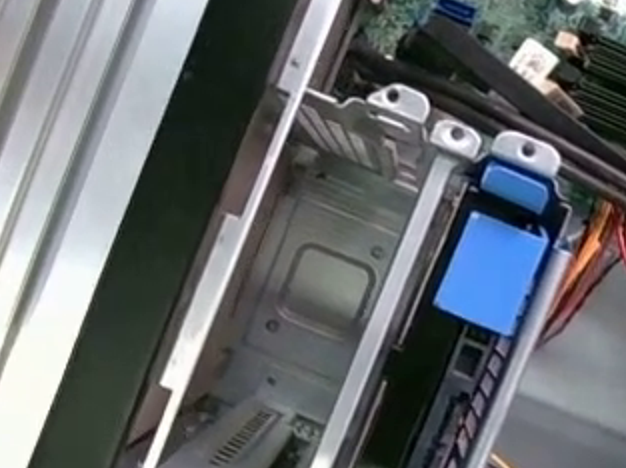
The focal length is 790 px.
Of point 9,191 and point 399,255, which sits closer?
point 399,255

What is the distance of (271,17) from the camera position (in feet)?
0.611

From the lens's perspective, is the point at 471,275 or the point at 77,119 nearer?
the point at 471,275

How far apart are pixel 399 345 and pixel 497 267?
32 mm

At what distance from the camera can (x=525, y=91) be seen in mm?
262

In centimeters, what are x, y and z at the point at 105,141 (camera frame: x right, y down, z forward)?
(-9.2, -4.1, 37.2)

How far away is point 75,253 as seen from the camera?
372 mm

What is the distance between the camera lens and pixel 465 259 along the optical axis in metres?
0.193

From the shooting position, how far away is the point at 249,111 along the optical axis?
0.612 ft

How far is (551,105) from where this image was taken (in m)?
0.260

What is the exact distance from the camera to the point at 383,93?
19.7 centimetres

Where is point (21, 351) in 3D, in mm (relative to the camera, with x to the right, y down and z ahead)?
(-131, 54, 374)

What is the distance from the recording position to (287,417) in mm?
340

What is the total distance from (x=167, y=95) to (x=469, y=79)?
15.3cm

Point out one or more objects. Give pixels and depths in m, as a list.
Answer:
- disk (419, 375): 0.199 m
- metal drive cage (265, 309): 0.356 m

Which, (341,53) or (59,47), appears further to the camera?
(59,47)

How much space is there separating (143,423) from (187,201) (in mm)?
54

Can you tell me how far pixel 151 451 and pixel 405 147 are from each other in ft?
0.369
